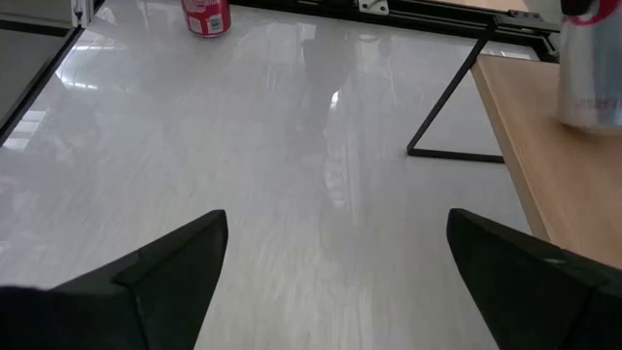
toward the silver can at <590, 58>, the camera-relative depth direction for the red can at <210, 15>: closer
The side of the image the red can at <210, 15> must move toward to reach the silver can at <590, 58> is the right.
